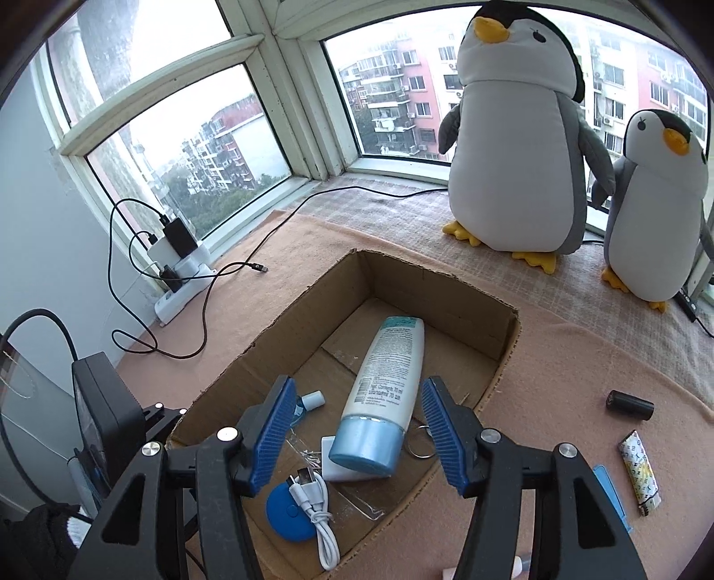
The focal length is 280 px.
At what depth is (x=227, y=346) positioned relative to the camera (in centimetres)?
31.5

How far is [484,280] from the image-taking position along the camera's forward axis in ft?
0.89

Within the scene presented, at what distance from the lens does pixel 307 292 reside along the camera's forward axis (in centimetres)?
23.9

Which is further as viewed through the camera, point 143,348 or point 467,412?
point 143,348

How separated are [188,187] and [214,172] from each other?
0.202 feet

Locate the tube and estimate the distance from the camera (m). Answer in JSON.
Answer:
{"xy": [388, 379], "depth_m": 0.184}

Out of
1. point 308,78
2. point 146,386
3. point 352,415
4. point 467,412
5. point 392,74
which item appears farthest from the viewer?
point 308,78

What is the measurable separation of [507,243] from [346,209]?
0.912ft

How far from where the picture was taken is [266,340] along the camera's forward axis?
22.6 centimetres

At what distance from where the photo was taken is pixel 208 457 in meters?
0.06

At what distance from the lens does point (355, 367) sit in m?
0.24

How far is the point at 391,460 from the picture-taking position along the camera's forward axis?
145 millimetres

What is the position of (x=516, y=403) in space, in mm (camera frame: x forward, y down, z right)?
(187, 75, 128)

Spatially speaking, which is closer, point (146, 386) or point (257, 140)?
point (146, 386)

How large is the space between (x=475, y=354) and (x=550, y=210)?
168 millimetres

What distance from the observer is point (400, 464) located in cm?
18.2

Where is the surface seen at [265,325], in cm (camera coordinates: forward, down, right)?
(32.0, 1.9, -11.3)

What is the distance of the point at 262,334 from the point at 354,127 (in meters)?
0.49
